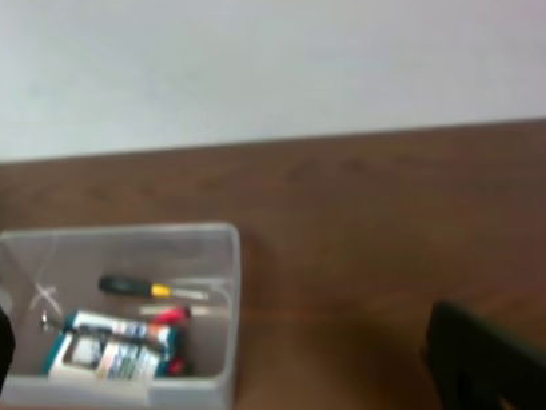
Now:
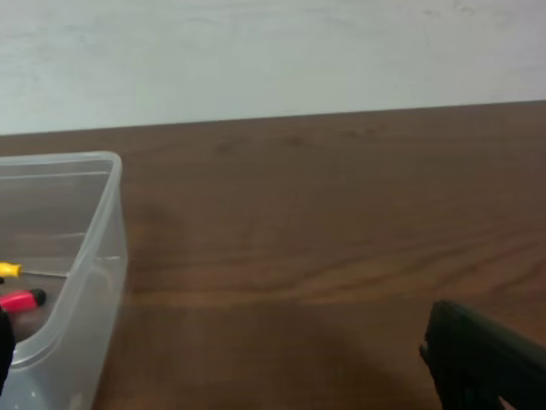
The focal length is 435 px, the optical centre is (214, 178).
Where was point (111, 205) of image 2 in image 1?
[238, 270]
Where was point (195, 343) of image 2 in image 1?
[290, 346]
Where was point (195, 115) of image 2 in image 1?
[270, 134]
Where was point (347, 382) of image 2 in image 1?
[385, 376]
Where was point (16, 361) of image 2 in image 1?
[214, 383]
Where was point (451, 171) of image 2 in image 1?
[480, 199]
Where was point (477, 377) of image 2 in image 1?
on the gripper
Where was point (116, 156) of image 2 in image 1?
[233, 227]
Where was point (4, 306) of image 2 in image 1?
[166, 317]
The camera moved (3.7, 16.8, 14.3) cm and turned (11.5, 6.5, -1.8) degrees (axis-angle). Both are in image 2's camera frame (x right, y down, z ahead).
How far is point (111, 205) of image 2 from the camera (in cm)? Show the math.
In image 1: (238, 270)
Lens distortion: small
Without the rotation = (238, 270) rotated by (-11.5, -6.5, 1.8) degrees = (184, 367)
Shift in y = 367 - 205 = 162 px
Pixels from centre = 367 - 178 = 189 px
Depth = (focal length × move down - pixels from centre × move ahead) / shift = (435 × 16.8 - 189 × 14.3) / 162 = (7308 - 2702.7) / 162 = 4605.3 / 162 = 28.4 cm
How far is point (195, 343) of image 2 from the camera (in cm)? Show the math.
In image 1: (290, 346)
Lens distortion: small
Without the rotation = (290, 346) rotated by (-11.5, -6.5, 1.8) degrees = (238, 455)
Shift in y = 455 - 343 = 112 px
Pixels from centre = 455 - 178 = 277 px
Depth = (focal length × move down - pixels from centre × move ahead) / shift = (435 × 16.8 - 277 × 14.3) / 112 = (7308 - 3961.1) / 112 = 3346.9 / 112 = 29.9 cm
